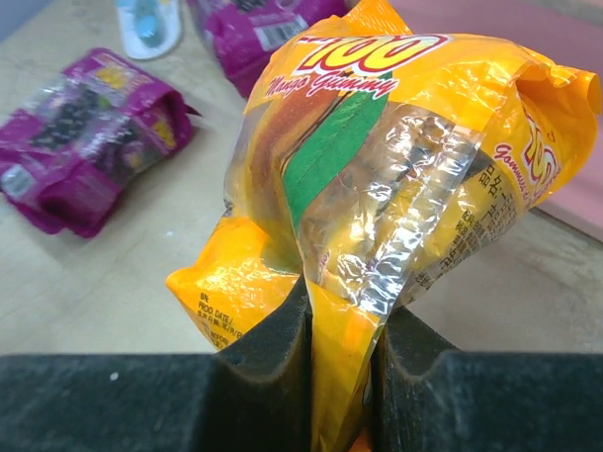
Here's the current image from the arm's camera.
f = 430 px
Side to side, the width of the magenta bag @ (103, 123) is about 6 inches.
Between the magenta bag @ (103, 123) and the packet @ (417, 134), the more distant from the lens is the magenta bag.
